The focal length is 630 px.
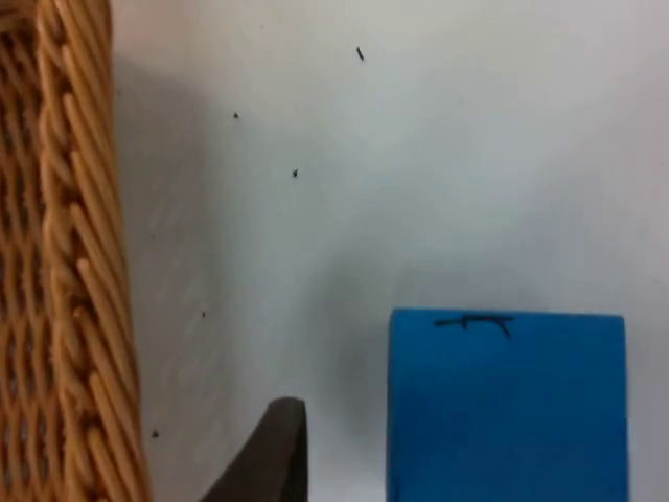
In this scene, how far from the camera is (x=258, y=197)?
20.1 centimetres

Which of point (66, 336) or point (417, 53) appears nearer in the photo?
point (66, 336)

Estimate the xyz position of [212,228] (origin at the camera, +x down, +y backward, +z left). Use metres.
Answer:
(-0.013, -0.201, 0.038)

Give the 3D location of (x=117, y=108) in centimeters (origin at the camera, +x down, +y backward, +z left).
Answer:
(-5.2, -20.9, 7.0)

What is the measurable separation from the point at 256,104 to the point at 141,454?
0.12 meters

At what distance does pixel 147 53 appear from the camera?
211mm

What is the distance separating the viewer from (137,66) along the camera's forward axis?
211mm

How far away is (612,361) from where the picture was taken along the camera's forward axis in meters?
0.14

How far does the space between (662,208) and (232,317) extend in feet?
0.44

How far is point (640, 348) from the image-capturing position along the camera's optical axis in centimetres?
18.6

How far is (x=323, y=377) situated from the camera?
0.627 feet

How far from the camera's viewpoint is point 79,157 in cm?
13.7

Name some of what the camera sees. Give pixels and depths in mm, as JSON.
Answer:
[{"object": "blue cube", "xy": [506, 408], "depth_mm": 137}, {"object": "basket wall", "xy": [74, 261], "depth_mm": 135}]

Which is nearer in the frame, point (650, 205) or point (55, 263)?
point (55, 263)

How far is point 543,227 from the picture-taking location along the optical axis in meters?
0.19

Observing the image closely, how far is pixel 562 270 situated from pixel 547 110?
0.05 metres

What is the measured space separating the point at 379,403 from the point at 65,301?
0.10 metres
